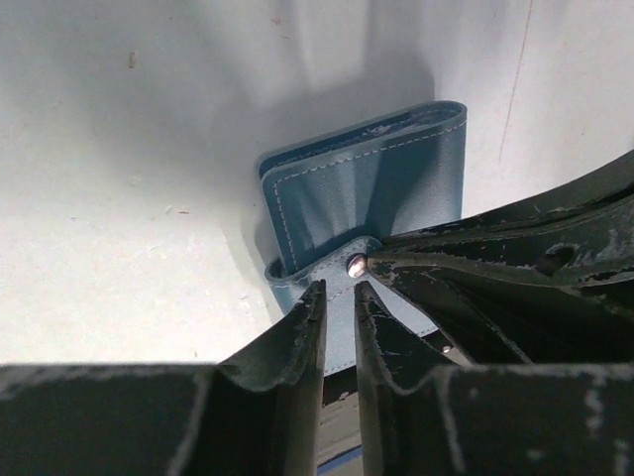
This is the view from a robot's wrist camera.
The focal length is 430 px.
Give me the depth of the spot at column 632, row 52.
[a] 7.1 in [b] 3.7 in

a

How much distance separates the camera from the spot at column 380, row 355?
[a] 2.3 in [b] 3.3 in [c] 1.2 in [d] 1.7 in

b

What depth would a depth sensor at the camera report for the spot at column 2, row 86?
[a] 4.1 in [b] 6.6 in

a

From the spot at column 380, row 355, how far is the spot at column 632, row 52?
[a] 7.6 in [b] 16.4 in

a

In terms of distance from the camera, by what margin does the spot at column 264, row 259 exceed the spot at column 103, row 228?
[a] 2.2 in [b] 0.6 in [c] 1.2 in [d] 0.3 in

c

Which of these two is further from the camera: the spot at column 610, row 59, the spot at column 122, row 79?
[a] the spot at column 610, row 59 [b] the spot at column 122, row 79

a

